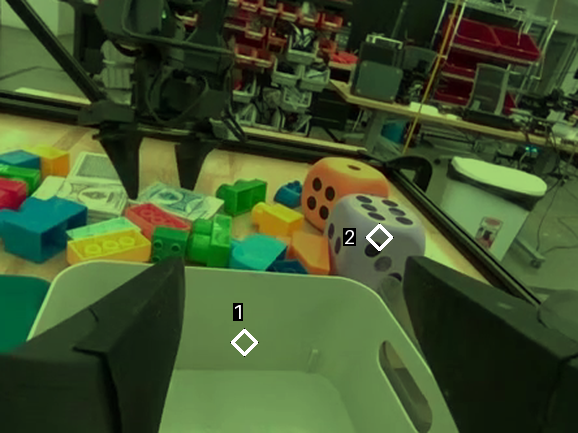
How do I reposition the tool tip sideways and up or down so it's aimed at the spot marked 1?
Roughly 1.9 cm left and 13.3 cm down.
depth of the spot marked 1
That's 28.3 cm.
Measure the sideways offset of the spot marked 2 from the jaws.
I'd say 10.0 cm right.
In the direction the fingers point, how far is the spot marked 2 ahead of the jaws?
25.0 cm in the pointing direction.
